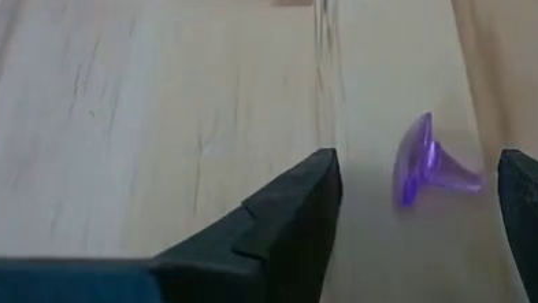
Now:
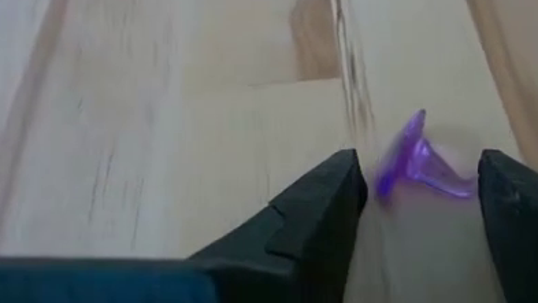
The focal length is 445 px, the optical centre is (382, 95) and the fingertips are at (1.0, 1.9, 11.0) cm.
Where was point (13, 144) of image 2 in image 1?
[0, 36]
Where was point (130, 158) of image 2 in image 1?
[110, 62]
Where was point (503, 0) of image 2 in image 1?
out of view
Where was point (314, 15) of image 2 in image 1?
out of view
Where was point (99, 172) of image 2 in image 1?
[79, 74]
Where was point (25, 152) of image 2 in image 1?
[11, 45]
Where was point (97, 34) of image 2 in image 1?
out of view
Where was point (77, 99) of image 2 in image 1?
[61, 5]
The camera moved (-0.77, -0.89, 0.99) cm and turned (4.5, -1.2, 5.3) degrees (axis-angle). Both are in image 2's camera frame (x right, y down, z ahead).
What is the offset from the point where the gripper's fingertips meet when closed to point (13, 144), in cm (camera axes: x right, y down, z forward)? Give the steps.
In image 1: (0, 36)
Lens distortion: small
Corrected for the turn = (0, 36) rotated by (-4.5, 1.2, -5.3) degrees = (15, 106)
Parallax in y = 106 - 144 = -38 px
Pixels from centre = 106 - 95 = 11 px
Depth = (focal length * move down - pixels from centre * move ahead) / parallax = (445 * (-0.89) - 11 * 0.99) / (-38) = (-396.05 - 10.89) / (-38) = -406.94 / (-38) = 10.7 cm
Right of the camera = (x - centre x) * depth / focal length = (13 - 382) * 10.7 / 445 = -8.9 cm
Down from the camera = (y - centre y) * depth / focal length = (144 - 95) * 10.7 / 445 = 1.2 cm
Offset = (right, down, depth) - fingertips = (-8.9, 1.2, 10.7) - (1.0, 1.9, 11.0) = (-9.9, -0.7, -0.3) cm
Between the fingers? no
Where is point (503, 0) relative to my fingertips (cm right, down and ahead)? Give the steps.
In image 1: out of view, so can't triangulate
Depth ≈ 13.7 cm
Right of the camera = (x - centre x) * depth / focal length = (503 - 382) * 13.7 / 445 = 3.7 cm
Down from the camera = (y - centre y) * depth / focal length = (0 - 95) * 13.7 / 445 = -2.9 cm
Offset = (right, down, depth) - fingertips = (3.7, -2.9, 13.7) - (1.0, 1.9, 11.0) = (2.7, -4.8, 2.7) cm
Between the fingers? no
